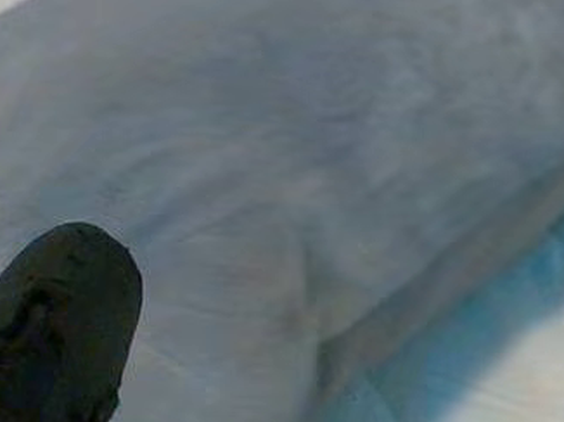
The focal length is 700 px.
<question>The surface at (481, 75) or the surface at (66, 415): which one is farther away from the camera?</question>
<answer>The surface at (481, 75) sits farther back.</answer>
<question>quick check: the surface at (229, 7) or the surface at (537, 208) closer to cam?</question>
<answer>It's the surface at (229, 7).</answer>
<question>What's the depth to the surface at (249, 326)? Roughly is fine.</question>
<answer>It's 16 cm away.</answer>
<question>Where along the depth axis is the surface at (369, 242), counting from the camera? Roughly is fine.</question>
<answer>Close to 18 cm.</answer>
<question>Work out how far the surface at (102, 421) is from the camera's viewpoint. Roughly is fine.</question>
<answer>About 8 cm from the camera.</answer>
